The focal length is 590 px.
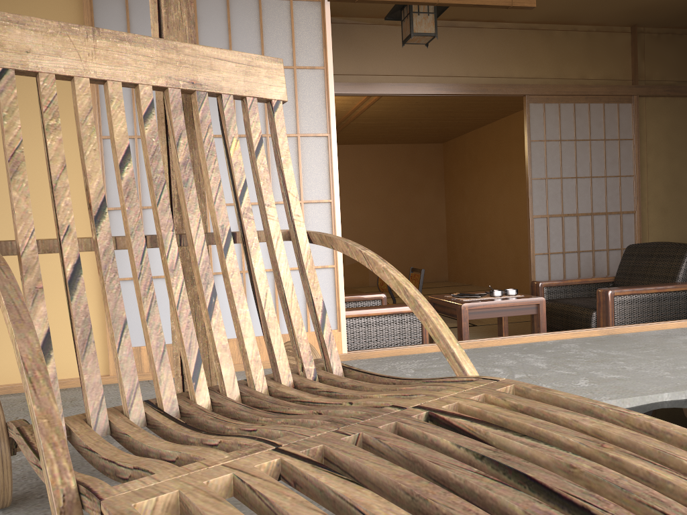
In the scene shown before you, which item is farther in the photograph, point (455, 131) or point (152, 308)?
point (455, 131)

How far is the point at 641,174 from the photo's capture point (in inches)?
193

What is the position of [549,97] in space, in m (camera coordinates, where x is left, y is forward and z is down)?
(-1.61, 4.65, -1.34)

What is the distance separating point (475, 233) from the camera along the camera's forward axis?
9.67 meters

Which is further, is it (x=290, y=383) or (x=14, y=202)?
(x=290, y=383)

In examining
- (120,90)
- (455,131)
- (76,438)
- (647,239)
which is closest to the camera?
(76,438)

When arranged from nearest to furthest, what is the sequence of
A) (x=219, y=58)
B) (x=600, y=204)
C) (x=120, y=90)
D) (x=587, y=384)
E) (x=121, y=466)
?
(x=121, y=466) < (x=120, y=90) < (x=219, y=58) < (x=587, y=384) < (x=600, y=204)

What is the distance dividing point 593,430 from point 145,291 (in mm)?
747

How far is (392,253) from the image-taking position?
34.8ft

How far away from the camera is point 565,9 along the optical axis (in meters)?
4.37

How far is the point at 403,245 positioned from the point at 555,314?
672 centimetres

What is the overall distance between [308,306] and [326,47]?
1651 mm

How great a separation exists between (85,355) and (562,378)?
5.58 ft

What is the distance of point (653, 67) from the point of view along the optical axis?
4.90 metres

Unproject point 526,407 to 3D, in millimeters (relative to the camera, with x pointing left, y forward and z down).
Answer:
(-249, 806, 187)

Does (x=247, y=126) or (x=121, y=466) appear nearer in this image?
(x=121, y=466)

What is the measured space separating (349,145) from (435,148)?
158 centimetres

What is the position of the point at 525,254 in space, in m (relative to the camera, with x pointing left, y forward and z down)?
(-2.51, 8.19, -0.21)

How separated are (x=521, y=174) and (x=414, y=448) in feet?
26.2

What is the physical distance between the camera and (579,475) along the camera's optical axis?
2.04 feet

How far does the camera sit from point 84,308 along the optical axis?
3.22 feet

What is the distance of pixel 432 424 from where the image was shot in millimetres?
787

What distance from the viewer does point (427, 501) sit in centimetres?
56
